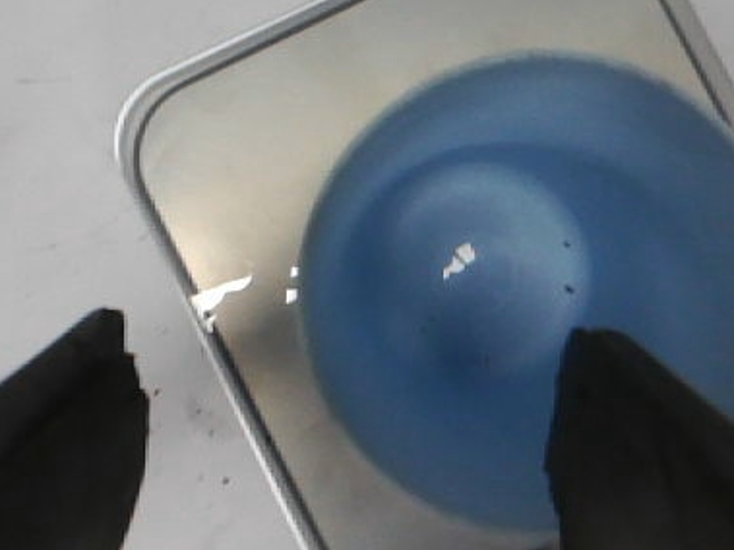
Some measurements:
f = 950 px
How much distance separates the camera from point (347, 545)?
(A) 22.9cm
(B) 34.6cm
(A)
Point (80, 448) or point (68, 113): which one is nearer the camera?
(A) point (68, 113)
(B) point (80, 448)
(B)
What's the distance between point (62, 169) and point (347, 545)?
(A) 12.5cm
(B) 26.9cm
(A)
Say the depth of point (62, 169).
(A) 26.0cm
(B) 13.7cm
(C) 49.4cm
(A)
Out of point (45, 111) and point (140, 97), which one is the farther away?
(A) point (140, 97)
(B) point (45, 111)
(B)
